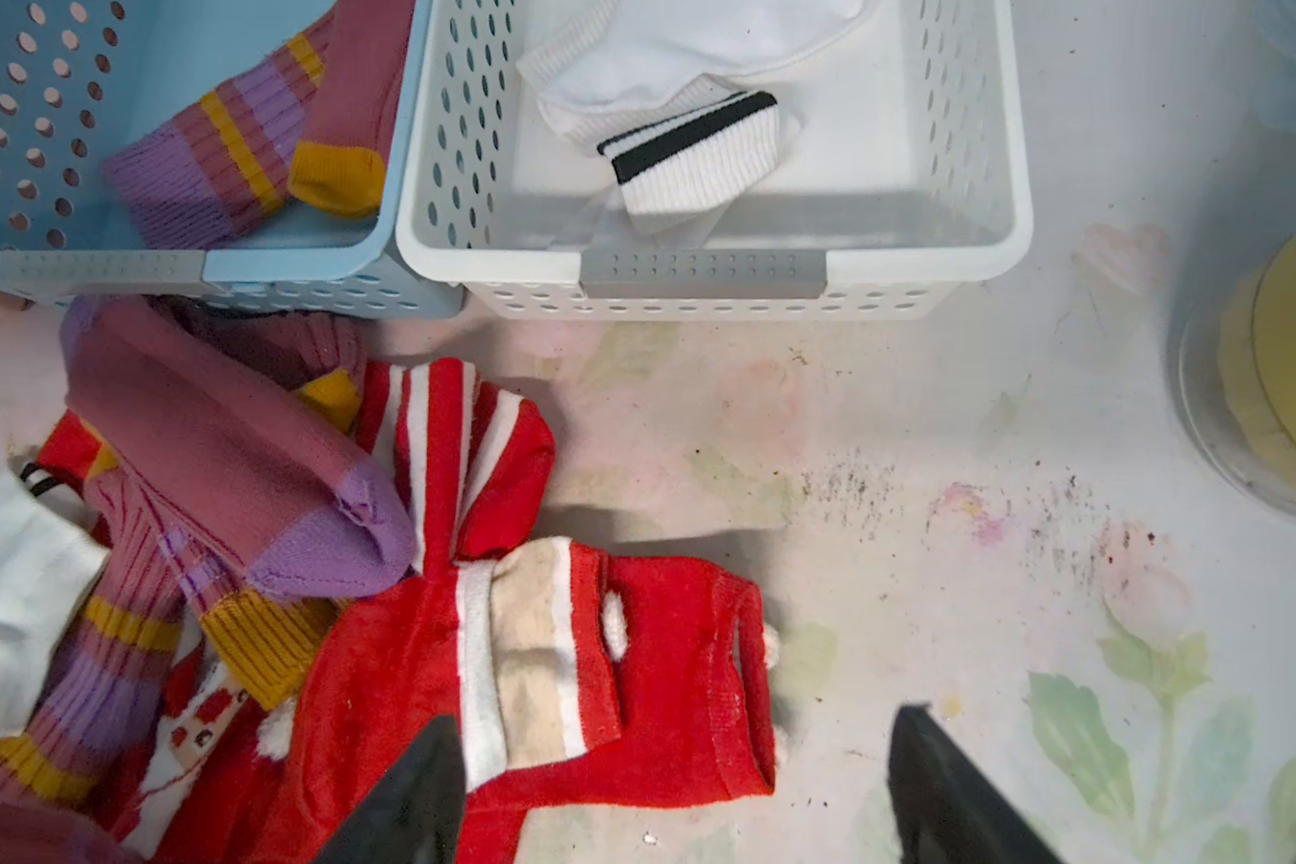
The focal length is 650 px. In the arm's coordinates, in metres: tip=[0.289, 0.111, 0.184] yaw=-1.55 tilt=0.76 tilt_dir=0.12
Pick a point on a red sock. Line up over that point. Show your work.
Red sock: at (630, 671)
Going straight down, the gripper lands at: (703, 639)
Gap right in the image ≈ -0.030 m
Gap up in the image ≈ -0.011 m
Image right, in the arm's axes = (cos(yaw), sin(yaw)) = (cos(-1.55), sin(-1.55)) = (0.021, -1.000)
Image up, in the arm's axes = (-sin(yaw), cos(yaw)) = (1.000, 0.021)
Move = gap right × image right + gap up × image up = -0.030 × (0.021, -1.000) + (-0.011) × (1.000, 0.021) = (-0.012, 0.030) m
New position = tip + move = (0.289, 0.111) + (-0.012, 0.030) = (0.277, 0.141) m
Distance to move = √((-0.012)² + 0.030²) = 0.032 m
Lined up before the move (within 0.02 m)? 0.032 ≥ 0.02, so no
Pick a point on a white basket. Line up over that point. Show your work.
White basket: at (966, 74)
Going straight down, the gripper lands at: (703, 639)
Gap right in the image ≈ 0.106 m
Gap up in the image ≈ 0.198 m
Image right, in the arm's axes = (cos(yaw), sin(yaw)) = (cos(-1.55), sin(-1.55)) = (0.021, -1.000)
Image up, in the arm's axes = (-sin(yaw), cos(yaw)) = (1.000, 0.021)
Move = gap right × image right + gap up × image up = 0.106 × (0.021, -1.000) + 0.198 × (1.000, 0.021) = (0.200, -0.102) m
New position = tip + move = (0.289, 0.111) + (0.200, -0.102) = (0.489, 0.009) m
Distance to move = √(0.200² + (-0.102)²) = 0.225 m
Lined up before the move (within 0.02 m)? 0.225 ≥ 0.02, so no
